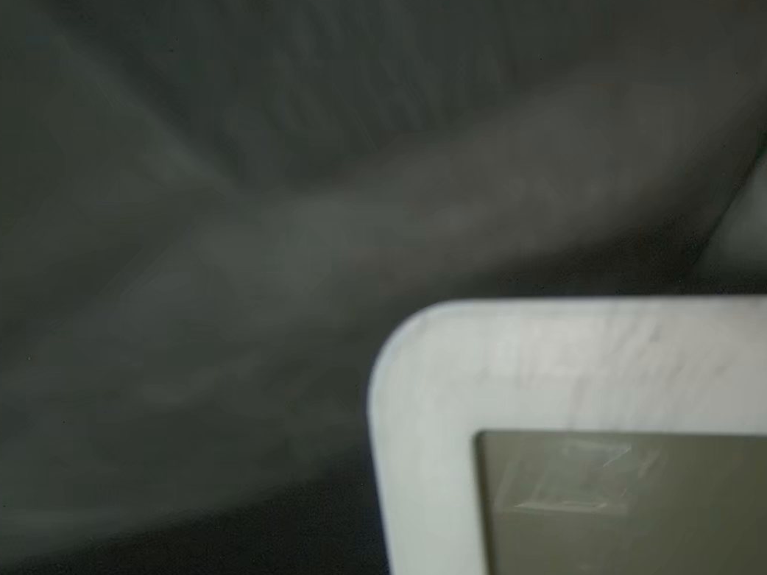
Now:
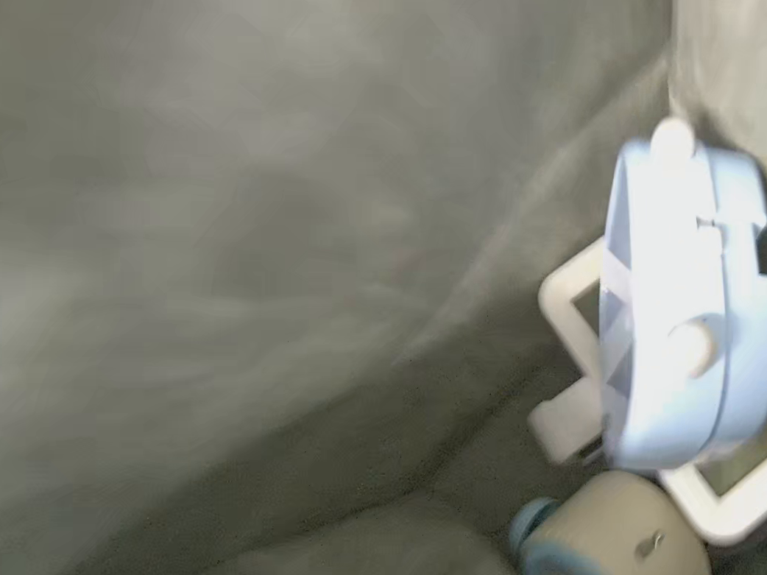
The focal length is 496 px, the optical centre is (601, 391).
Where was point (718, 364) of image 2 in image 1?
moved
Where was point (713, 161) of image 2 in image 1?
moved
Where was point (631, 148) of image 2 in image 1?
moved
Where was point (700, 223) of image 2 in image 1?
moved
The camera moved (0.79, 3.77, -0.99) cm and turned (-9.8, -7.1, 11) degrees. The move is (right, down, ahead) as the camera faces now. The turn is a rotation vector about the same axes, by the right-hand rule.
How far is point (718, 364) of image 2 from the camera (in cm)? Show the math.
Match in image 1: it moved, so can't triangulate
Estimated depth ≈ 15.5 cm
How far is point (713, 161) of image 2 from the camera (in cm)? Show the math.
Match in image 1: it moved, so can't triangulate
Estimated depth ≈ 15.6 cm
